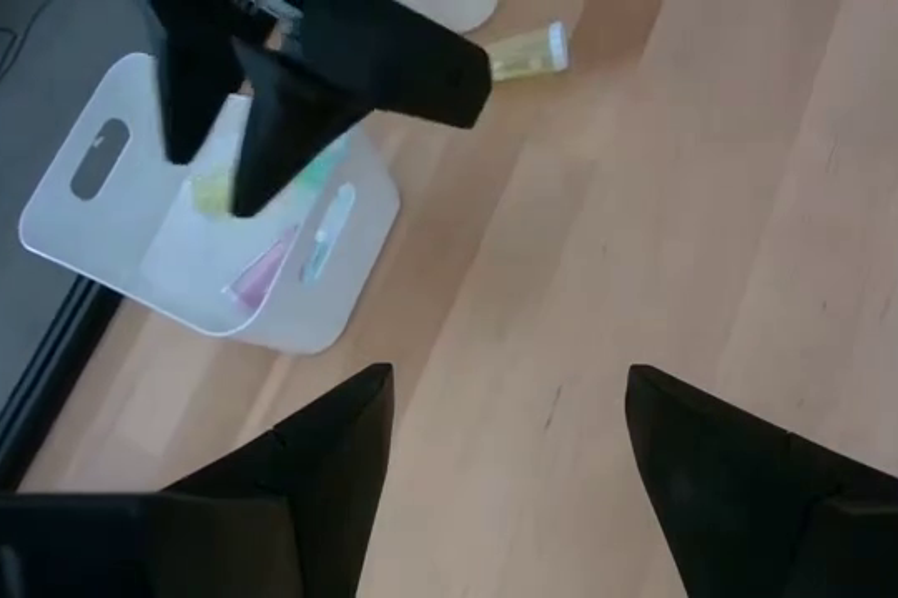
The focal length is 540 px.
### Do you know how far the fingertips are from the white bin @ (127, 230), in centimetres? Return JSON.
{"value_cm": 34.1}

